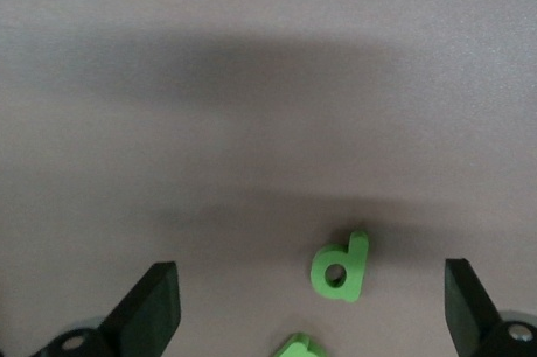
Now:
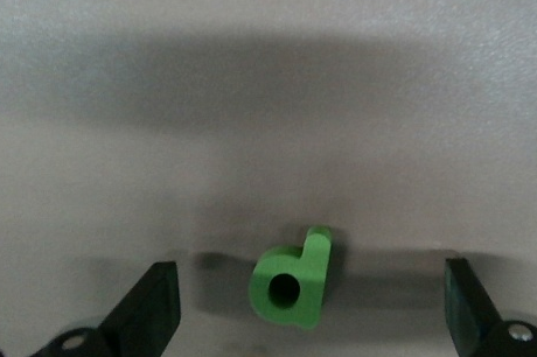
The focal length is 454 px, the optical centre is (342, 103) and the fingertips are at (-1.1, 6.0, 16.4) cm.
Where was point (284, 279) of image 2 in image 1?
[335, 267]
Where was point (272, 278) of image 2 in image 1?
[327, 266]
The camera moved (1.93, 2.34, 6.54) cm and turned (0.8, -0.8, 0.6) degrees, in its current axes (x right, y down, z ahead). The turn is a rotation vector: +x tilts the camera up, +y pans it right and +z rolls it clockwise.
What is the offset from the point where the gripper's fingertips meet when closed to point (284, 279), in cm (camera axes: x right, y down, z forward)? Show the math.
In image 1: (335, 267)
Lens distortion: small
Corrected for the turn = (335, 267) rotated by (-0.8, 0.8, -0.6) degrees = (343, 274)
Shift in x = 343 - 284 = 59 px
Pixels from centre = 343 - 342 = 1 px
Depth = (focal length * move right - pixels from centre * move ahead) / shift = (454 * 1.93 - 1 * 6.54) / 59 = (876.22 - 6.54) / 59 = 869.68 / 59 = 14.7 cm
Right of the camera = (x - centre x) * depth / focal length = (284 - 342) * 14.7 / 454 = -1.9 cm
Down from the camera = (y - centre y) * depth / focal length = (279 - 103) * 14.7 / 454 = 5.7 cm
Offset = (right, down, depth) - fingertips = (-1.9, 5.7, 14.7) - (-1.1, 6.0, 16.4) = (-0.8, -0.3, -1.7) cm
Between the fingers? yes
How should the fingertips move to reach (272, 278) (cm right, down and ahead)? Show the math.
In image 1: (327, 266)
Lens distortion: small
Corrected for the turn = (327, 266) rotated by (-0.8, 0.8, -0.6) degrees = (335, 273)
Shift in x = 335 - 272 = 63 px
Pixels from centre = 335 - 342 = -7 px
Depth = (focal length * move right - pixels from centre * move ahead) / shift = (454 * 1.93 - (-7) * 6.54) / 63 = (876.22 - (-45.78)) / 63 = 922 / 63 = 14.6 cm
Right of the camera = (x - centre x) * depth / focal length = (272 - 342) * 14.6 / 454 = -2.3 cm
Down from the camera = (y - centre y) * depth / focal length = (278 - 103) * 14.6 / 454 = 5.6 cm
Offset = (right, down, depth) - fingertips = (-2.3, 5.6, 14.6) - (-1.1, 6.0, 16.4) = (-1.2, -0.4, -1.8) cm
Between the fingers? yes
